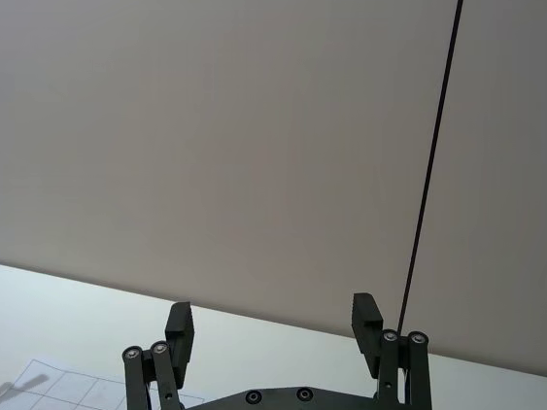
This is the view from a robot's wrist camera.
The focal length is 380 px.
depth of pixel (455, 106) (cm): 33.5
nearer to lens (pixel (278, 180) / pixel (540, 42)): pixel (540, 42)
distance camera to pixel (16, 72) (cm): 45.3
